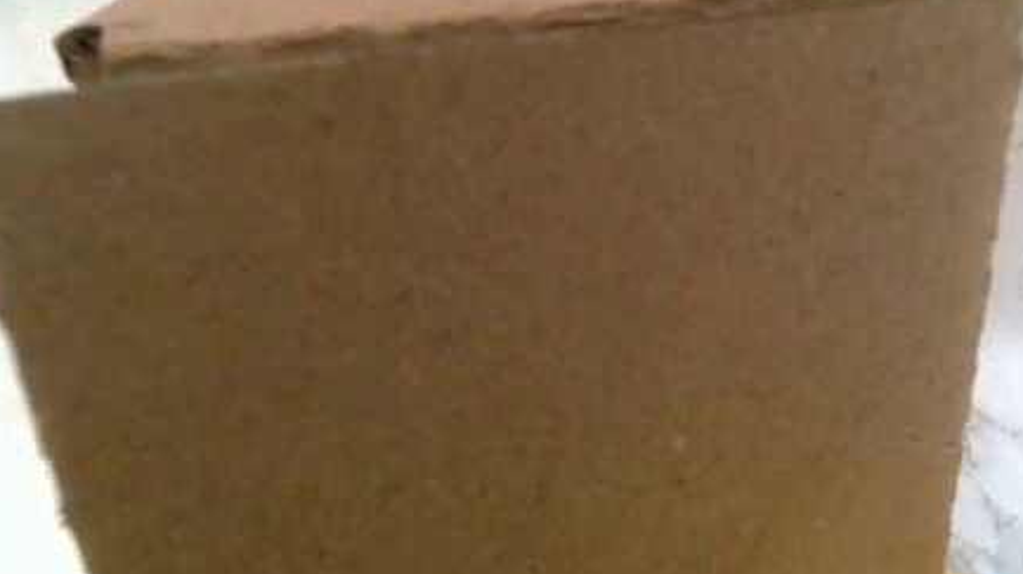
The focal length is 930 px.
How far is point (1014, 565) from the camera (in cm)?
31.5
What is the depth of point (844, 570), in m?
0.063
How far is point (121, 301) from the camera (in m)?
0.045
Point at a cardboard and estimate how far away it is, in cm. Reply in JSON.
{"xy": [492, 322], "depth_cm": 5.0}
